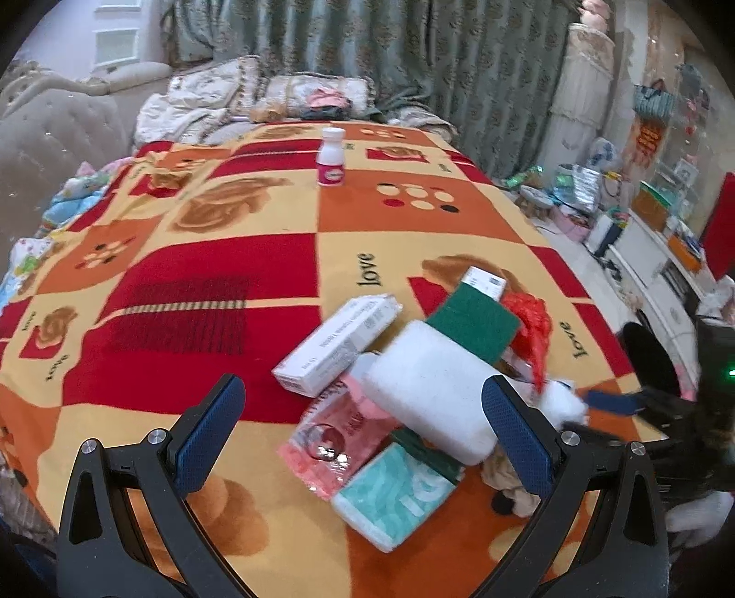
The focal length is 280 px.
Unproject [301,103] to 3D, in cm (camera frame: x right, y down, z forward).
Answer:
(-33.2, -104.7, 121.5)

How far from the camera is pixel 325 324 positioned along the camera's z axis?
0.812ft

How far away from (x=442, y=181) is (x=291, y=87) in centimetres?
130.9

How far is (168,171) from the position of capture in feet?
1.968

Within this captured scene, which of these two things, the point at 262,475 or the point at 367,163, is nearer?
the point at 262,475

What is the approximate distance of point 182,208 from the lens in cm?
39.7

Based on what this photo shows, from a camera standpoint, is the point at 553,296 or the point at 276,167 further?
the point at 276,167

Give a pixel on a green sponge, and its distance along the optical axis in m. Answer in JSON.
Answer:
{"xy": [473, 318], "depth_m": 0.221}

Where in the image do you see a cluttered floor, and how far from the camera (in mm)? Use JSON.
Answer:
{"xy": [579, 203], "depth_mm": 1538}

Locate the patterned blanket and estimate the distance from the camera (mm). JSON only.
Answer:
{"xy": [230, 258], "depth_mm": 320}

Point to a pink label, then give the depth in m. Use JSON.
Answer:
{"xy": [330, 176], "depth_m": 0.466}

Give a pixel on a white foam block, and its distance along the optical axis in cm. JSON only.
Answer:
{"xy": [432, 391], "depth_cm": 14.9}

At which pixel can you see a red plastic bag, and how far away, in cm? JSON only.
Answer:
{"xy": [528, 322], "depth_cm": 21.7}

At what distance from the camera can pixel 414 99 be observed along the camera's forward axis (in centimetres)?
147.1

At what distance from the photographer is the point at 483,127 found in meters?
1.796

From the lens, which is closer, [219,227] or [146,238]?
[219,227]

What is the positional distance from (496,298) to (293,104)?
1.519 m

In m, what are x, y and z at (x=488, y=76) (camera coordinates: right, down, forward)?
(0.931, -1.679, 1.473)

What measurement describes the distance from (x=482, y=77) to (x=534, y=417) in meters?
2.354

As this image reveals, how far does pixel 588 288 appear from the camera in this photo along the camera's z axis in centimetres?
121.7

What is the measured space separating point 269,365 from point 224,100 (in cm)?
172.8

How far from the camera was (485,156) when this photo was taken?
198.4 centimetres

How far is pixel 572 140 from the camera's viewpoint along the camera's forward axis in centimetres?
154.1
